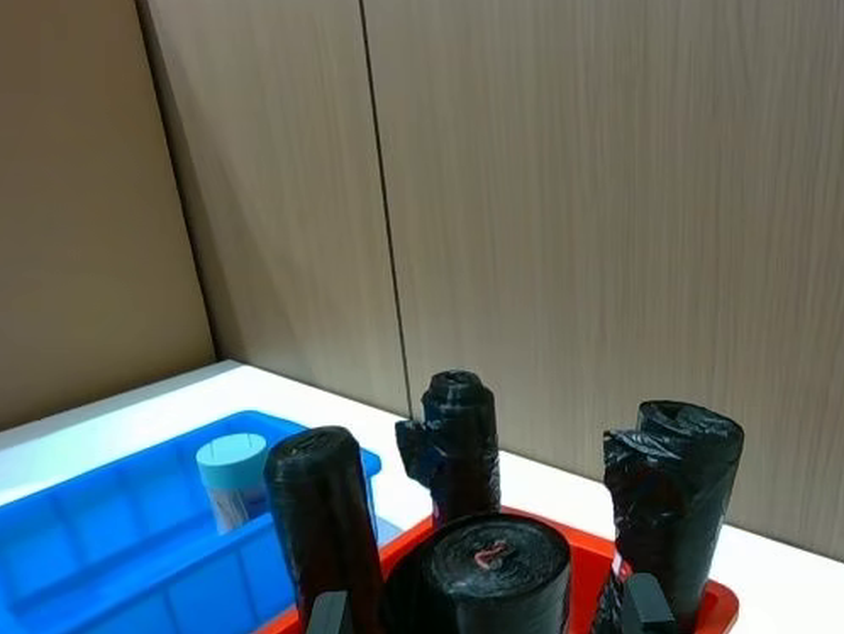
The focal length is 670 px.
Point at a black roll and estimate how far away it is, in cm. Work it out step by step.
Position in the image: (446, 448)
Edges: (403, 459), (495, 435)
Apparent span = √((495 - 403)² + (459 - 435)²) = 95 px
Physical span ≈ 5.2 cm
Distance = focal length × physical span / apparent span = 670 × 5.2 / 95 = 36.7 cm
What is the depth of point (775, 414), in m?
0.45
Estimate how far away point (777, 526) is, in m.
0.47
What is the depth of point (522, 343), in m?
0.58
